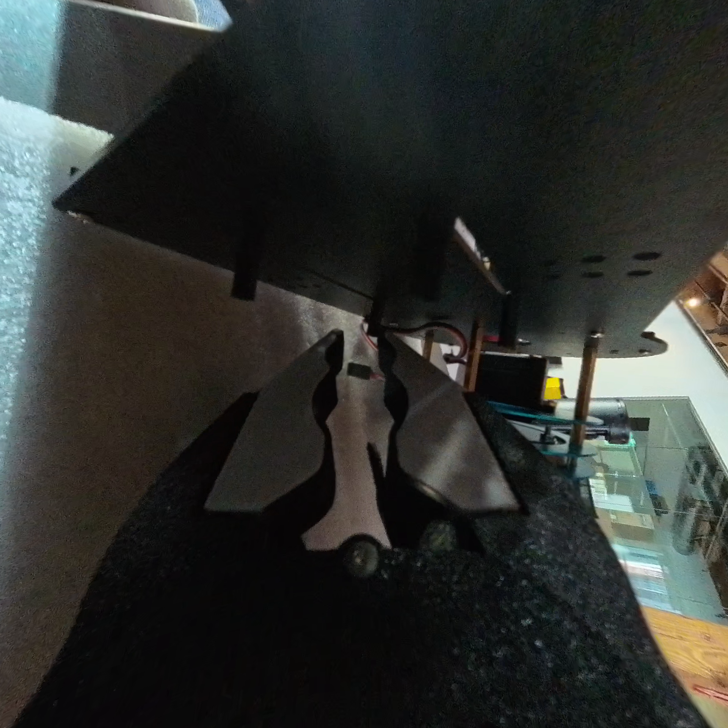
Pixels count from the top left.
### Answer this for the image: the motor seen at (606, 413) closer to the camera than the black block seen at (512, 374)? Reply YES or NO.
NO

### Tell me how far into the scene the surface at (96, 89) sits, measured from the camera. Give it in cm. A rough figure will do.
Approximately 8 cm.

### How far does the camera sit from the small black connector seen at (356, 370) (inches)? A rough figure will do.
It's about 7 in away.

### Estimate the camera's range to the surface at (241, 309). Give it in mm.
The depth is 114 mm.

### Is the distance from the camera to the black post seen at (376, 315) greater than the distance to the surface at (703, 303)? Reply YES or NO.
NO

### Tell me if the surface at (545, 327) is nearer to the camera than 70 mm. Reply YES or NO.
NO

